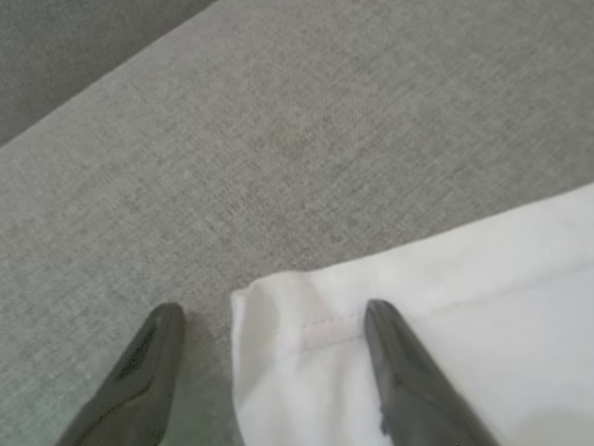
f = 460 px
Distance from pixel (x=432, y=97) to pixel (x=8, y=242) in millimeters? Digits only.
120
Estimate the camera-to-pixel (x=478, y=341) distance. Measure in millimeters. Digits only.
102
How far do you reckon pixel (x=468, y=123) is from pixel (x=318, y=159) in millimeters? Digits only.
40
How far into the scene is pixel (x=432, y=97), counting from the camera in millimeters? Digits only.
130
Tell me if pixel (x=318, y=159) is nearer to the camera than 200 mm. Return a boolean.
true
